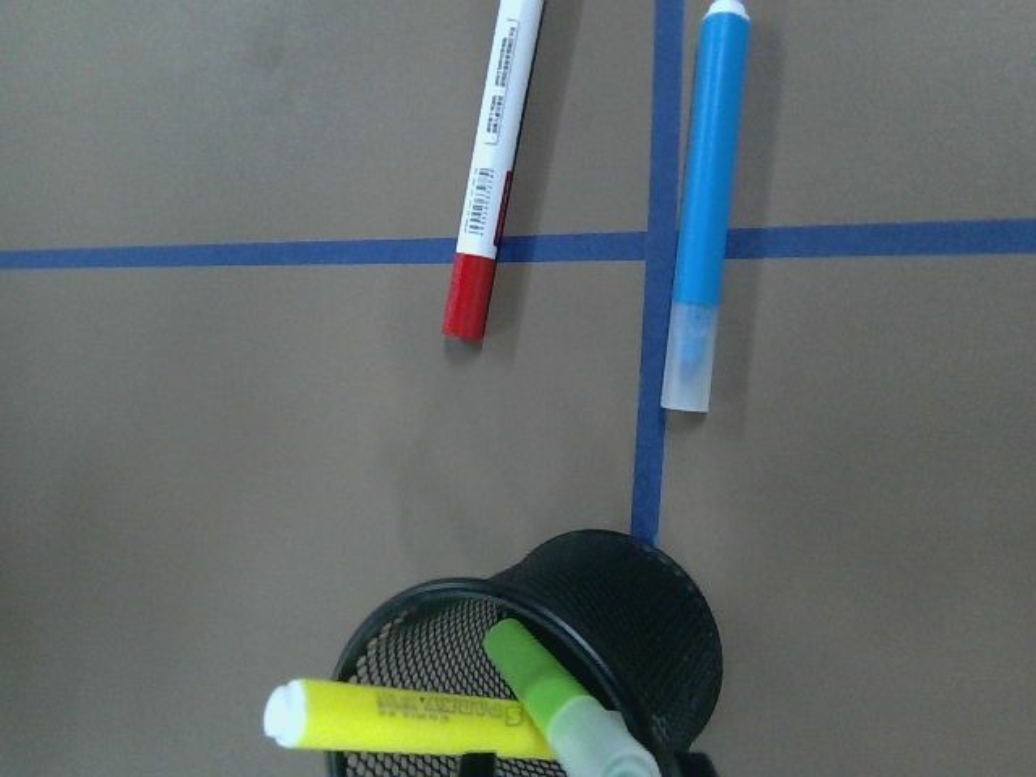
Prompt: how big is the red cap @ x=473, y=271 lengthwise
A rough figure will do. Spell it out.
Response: Three centimetres.

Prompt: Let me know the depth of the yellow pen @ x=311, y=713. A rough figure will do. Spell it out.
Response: Fifteen centimetres.

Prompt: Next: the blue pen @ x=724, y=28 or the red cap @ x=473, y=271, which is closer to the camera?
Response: The blue pen.

